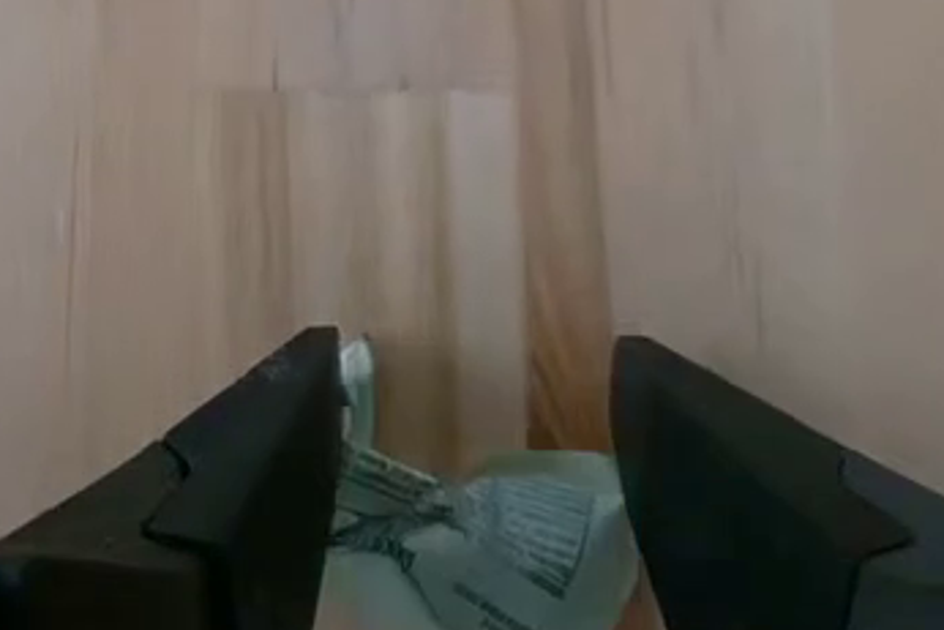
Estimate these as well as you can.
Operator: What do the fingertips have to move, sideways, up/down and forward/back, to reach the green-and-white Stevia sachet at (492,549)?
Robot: Right by 0.0 in, then down by 0.9 in, then back by 0.2 in.
